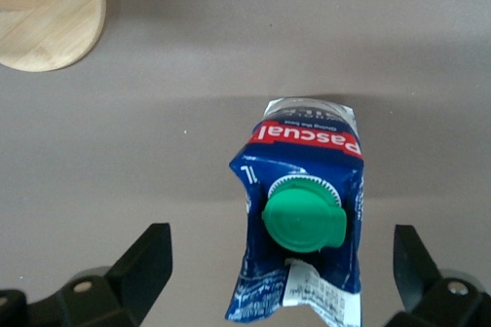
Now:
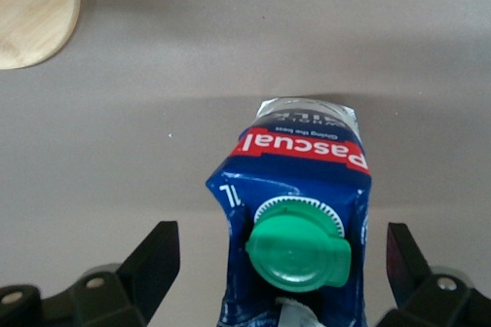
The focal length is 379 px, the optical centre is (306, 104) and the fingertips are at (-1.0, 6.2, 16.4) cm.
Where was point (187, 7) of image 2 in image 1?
[202, 16]
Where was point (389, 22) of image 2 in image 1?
[384, 29]
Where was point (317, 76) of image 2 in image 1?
[318, 78]
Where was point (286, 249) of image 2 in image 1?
[295, 217]
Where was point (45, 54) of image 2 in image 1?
[74, 58]
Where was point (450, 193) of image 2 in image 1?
[441, 185]
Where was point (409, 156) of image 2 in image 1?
[403, 151]
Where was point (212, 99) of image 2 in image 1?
[224, 99]
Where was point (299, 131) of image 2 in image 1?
[304, 124]
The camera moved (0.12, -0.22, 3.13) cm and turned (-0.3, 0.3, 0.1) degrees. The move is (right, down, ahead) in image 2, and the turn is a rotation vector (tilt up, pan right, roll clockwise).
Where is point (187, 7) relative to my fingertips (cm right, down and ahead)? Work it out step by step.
Match in image 1: (202, 16)
Lens distortion: small
Corrected for the turn = (202, 16) rotated by (0.3, -0.3, -0.1) degrees = (200, 14)
Disparity in x = 200 - 187 = 13 px
Pixels from centre = 200 - 306 = -106 px
Depth = (focal length · move right - pixels from centre · move ahead) / disparity = (379 · 0.12 - (-106) · 3.13) / 13 = (45.48 - (-331.78)) / 13 = 377.26 / 13 = 29.0 cm
Right of the camera = (x - centre x) · depth / focal length = (187 - 306) · 29.0 / 379 = -9.1 cm
Down from the camera = (y - centre y) · depth / focal length = (7 - 104) · 29.0 / 379 = -7.4 cm
From the fingertips = (right, down, depth) - fingertips = (-9.1, -7.4, 29.0) - (-1.0, 6.2, 16.4) = (-8.1, -13.6, 12.6) cm
Between the fingers? no
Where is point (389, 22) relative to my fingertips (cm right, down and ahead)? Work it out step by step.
Match in image 1: (384, 29)
Lens distortion: small
Corrected for the turn = (384, 29) rotated by (0.3, -0.3, -0.1) degrees = (382, 27)
Disparity in x = 382 - 389 = -7 px, too small to triangulate
Depth ≈ 30.0 cm
Right of the camera = (x - centre x) · depth / focal length = (389 - 306) · 30.0 / 379 = 6.6 cm
Down from the camera = (y - centre y) · depth / focal length = (22 - 104) · 30.0 / 379 = -6.5 cm
From the fingertips = (right, down, depth) - fingertips = (6.6, -6.5, 30.0) - (-1.0, 6.2, 16.4) = (7.6, -12.7, 13.6) cm
Between the fingers? no
